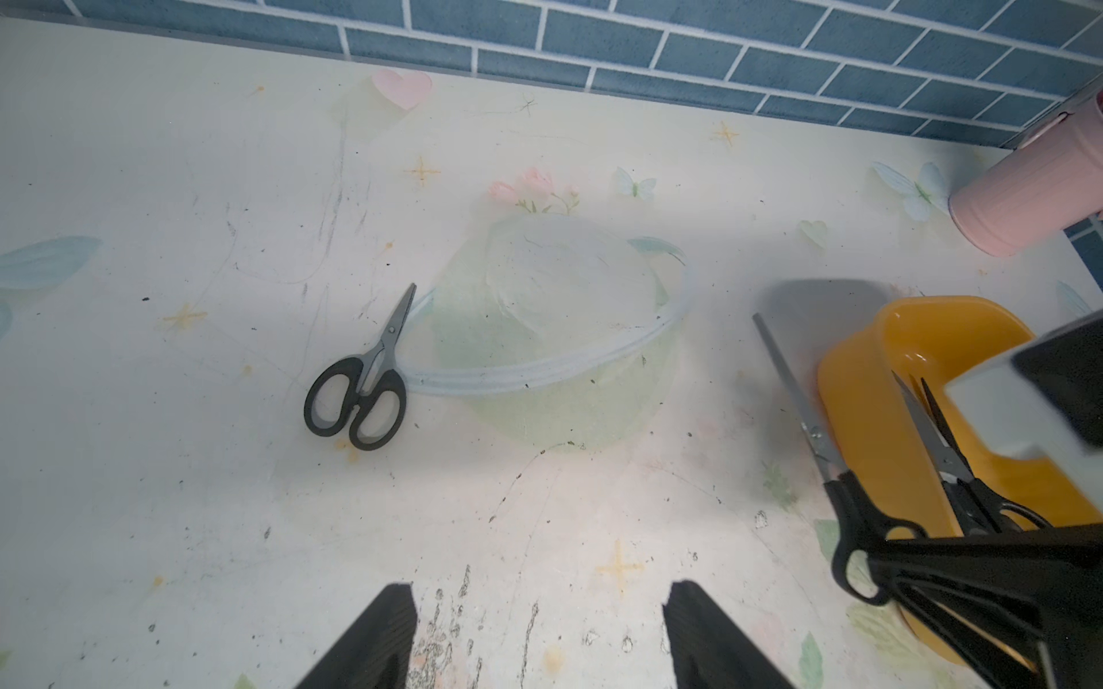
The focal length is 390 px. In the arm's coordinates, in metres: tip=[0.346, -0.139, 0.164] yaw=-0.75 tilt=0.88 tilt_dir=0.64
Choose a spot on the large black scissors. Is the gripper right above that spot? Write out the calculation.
Large black scissors: pixel (354, 367)
Where the gripper would land: (485, 556)
Error right in the picture ≈ -0.092 m
Error up in the picture ≈ 0.107 m
Picture right, in the arm's axes = (cos(yaw), sin(yaw)) = (cos(-0.75), sin(-0.75)) = (0.732, -0.682)
Picture up, in the arm's axes = (-sin(yaw), cos(yaw)) = (0.682, 0.732)
Move = error right * picture right + error up * picture up = -0.092 * (0.732, -0.682) + 0.107 * (0.682, 0.732) = (0.006, 0.141) m
Goal = tip + move = (0.346, -0.139) + (0.006, 0.141) = (0.352, 0.002) m
Distance to move = sqrt(0.006^2 + 0.141^2) = 0.141 m
Lined up (within 0.02 m)? 0.141 >= 0.02, so no
